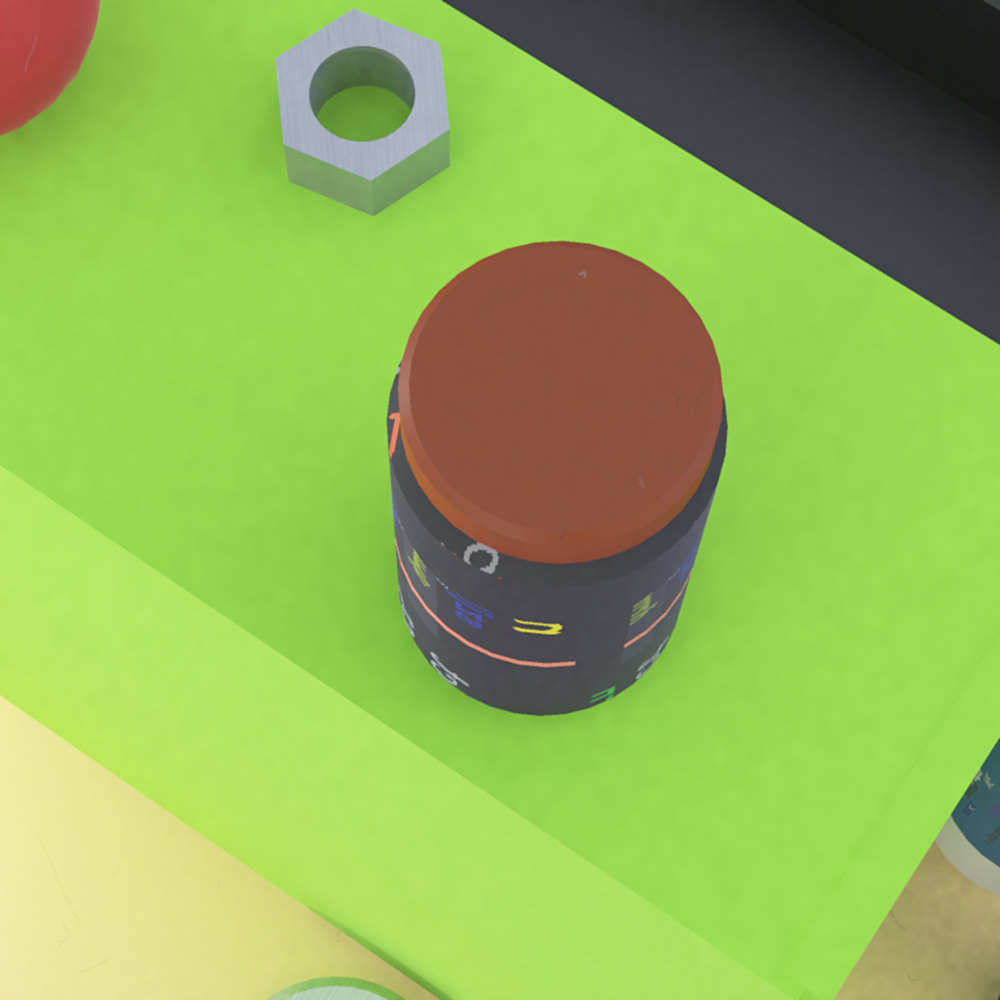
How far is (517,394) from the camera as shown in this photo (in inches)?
18.86

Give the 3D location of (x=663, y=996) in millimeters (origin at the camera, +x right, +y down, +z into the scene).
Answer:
(41, 126, 674)

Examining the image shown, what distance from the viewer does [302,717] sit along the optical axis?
0.648 metres

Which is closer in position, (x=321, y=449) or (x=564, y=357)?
(x=564, y=357)

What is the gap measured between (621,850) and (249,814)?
30.6 centimetres

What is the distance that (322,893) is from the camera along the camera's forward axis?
93.0 cm

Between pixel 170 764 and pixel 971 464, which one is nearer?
pixel 971 464

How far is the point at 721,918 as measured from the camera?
57.8 cm

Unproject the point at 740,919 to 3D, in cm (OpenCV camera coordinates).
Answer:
(5.2, 9.1, 57.8)

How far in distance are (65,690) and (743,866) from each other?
363 millimetres

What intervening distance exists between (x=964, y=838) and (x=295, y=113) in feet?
1.538

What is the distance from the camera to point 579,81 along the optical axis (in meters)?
0.727

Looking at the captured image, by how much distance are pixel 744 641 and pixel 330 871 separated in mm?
303

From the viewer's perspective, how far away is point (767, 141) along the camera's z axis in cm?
72.2

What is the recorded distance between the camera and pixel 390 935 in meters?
0.913

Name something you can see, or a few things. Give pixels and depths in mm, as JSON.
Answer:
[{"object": "jar", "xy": [552, 473], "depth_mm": 474}]

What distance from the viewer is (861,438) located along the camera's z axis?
61.3 centimetres

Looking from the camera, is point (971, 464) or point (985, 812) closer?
point (971, 464)
